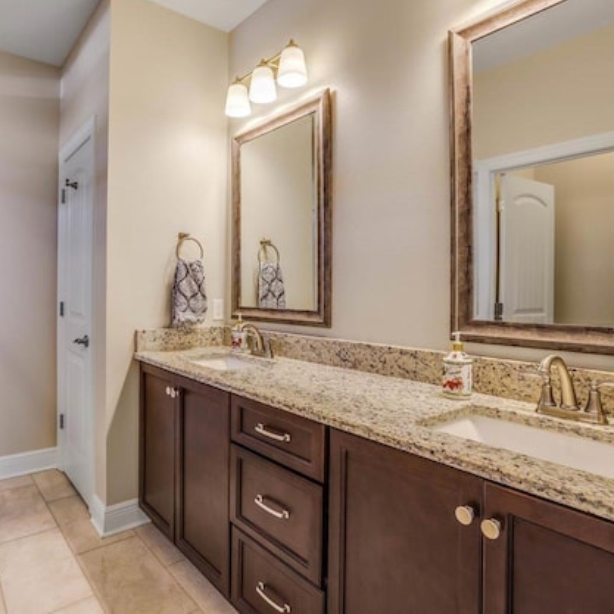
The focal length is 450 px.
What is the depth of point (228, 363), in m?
2.195
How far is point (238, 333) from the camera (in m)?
2.293
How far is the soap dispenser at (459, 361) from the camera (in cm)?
133.3
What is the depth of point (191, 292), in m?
2.322
